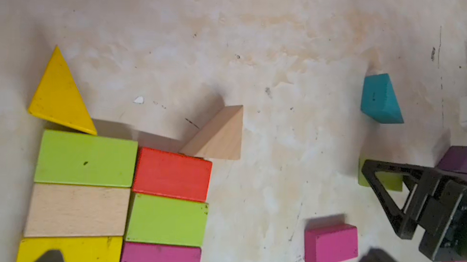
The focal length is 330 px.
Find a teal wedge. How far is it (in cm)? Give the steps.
Pixel: (379, 99)
Edges: (369, 75), (385, 123)
Span in the image = √((385 − 369)² + (123 − 75)²) = 51 px
True span ≈ 5.5 cm
Distance from the camera = focal length × true span / span in the image = 330 × 5.5 / 51 = 35.6 cm
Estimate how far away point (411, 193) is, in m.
0.291
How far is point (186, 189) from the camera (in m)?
0.243
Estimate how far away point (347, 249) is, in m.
0.322
